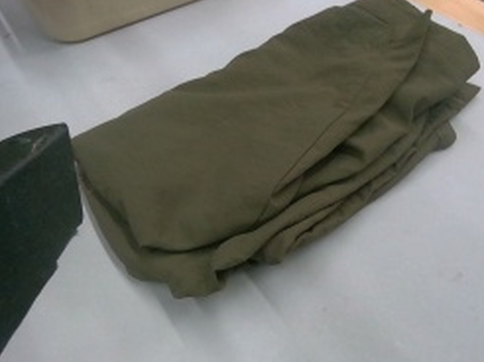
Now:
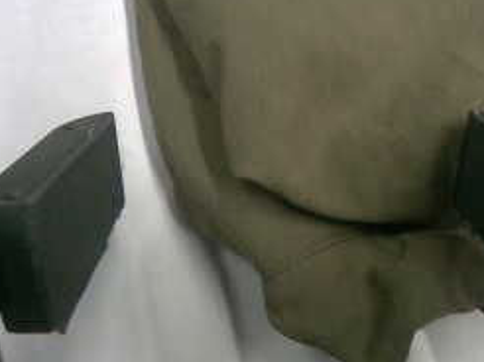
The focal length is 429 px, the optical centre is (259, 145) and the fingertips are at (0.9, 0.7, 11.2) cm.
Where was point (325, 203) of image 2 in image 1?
[181, 240]
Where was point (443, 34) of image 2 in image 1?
[225, 158]
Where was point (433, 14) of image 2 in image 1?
[219, 151]
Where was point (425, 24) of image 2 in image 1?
[216, 157]
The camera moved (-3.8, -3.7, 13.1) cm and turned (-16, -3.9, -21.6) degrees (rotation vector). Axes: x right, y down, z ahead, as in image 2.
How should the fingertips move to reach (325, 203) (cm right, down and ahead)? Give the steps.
Match in image 1: (181, 240)
Lens distortion: small
Without the rotation = (181, 240) rotated by (16, 3.9, 21.6) degrees = (205, 92)
Shift in x = 205 - 325 = -120 px
Pixels from centre = 205 - 259 = -54 px
Depth = (focal length × move right - pixels from centre × move ahead) / shift = (429 × (-3.8) - (-54) × 13.1) / (-120) = (-1630.2 - (-707.4)) / (-120) = -922.8 / (-120) = 7.7 cm
Right of the camera = (x - centre x) × depth / focal length = (325 - 259) × 7.7 / 429 = 1.2 cm
Down from the camera = (y - centre y) × depth / focal length = (203 - 145) × 7.7 / 429 = 1.0 cm
From the fingertips = (right, down, depth) - fingertips = (1.2, 1.0, 7.7) - (0.9, 0.7, 11.2) = (0.3, 0.3, -3.5) cm
Between the fingers? maybe
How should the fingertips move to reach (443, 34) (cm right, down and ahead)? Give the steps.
Match in image 1: (225, 158)
Lens distortion: small
Without the rotation = (225, 158) rotated by (16, 3.9, 21.6) degrees = (274, 30)
Shift in x = 274 - 443 = -169 px
Pixels from centre = 274 - 259 = 15 px
Depth = (focal length × move right - pixels from centre × move ahead) / shift = (429 × (-3.8) - 15 × 13.1) / (-169) = (-1630.2 - 196.5) / (-169) = -1826.7 / (-169) = 10.8 cm
Right of the camera = (x - centre x) × depth / focal length = (443 - 259) × 10.8 / 429 = 4.6 cm
Down from the camera = (y - centre y) × depth / focal length = (34 - 145) × 10.8 / 429 = -2.8 cm
From the fingertips = (right, down, depth) - fingertips = (4.6, -2.8, 10.8) - (0.9, 0.7, 11.2) = (3.7, -3.5, -0.4) cm
Between the fingers? no
